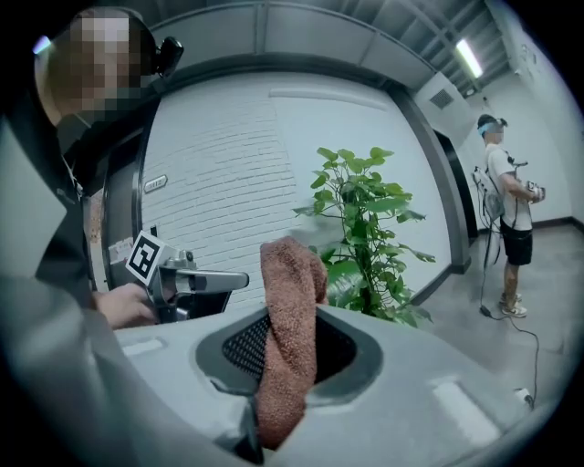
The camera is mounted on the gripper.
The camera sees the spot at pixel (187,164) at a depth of 918 mm.
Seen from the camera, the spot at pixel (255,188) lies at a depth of 1001 mm.
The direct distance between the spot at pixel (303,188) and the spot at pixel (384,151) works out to 640 mm.
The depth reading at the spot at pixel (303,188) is 1067 mm.
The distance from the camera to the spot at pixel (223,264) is 899 mm.
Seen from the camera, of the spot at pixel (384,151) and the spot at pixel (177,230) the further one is the spot at pixel (177,230).
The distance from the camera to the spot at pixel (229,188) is 964 mm.
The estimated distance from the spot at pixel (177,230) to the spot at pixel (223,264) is 451 mm.
